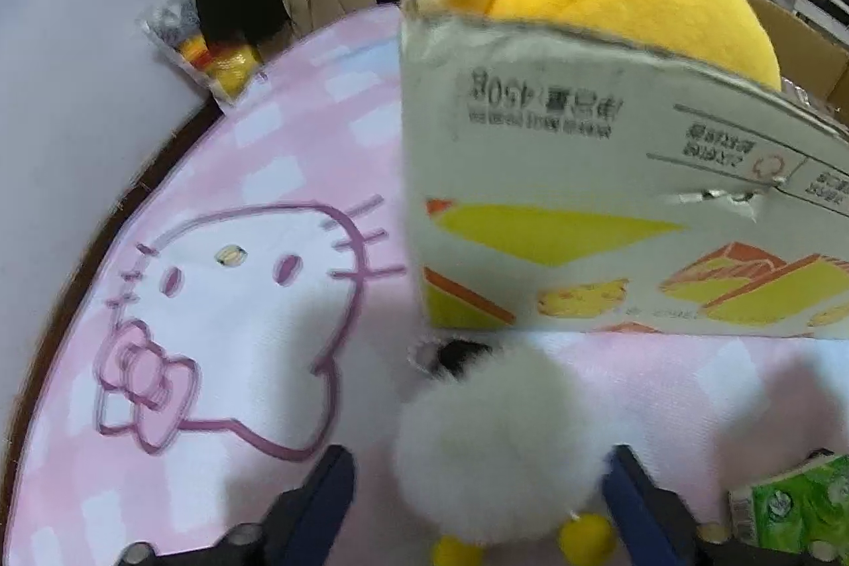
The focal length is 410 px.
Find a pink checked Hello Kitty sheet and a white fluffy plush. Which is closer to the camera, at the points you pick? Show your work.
Pink checked Hello Kitty sheet: pixel (246, 326), depth ≈ 15.2 cm
White fluffy plush: pixel (504, 449), depth ≈ 9.5 cm
Compare the depths: 9.5 < 15.2
Answer: white fluffy plush
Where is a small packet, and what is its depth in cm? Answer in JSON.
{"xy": [225, 71], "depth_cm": 62.5}
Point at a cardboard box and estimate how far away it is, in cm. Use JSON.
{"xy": [589, 182], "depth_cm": 7.6}
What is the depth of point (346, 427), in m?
0.136
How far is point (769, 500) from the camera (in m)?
0.117
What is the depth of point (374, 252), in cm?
16.2
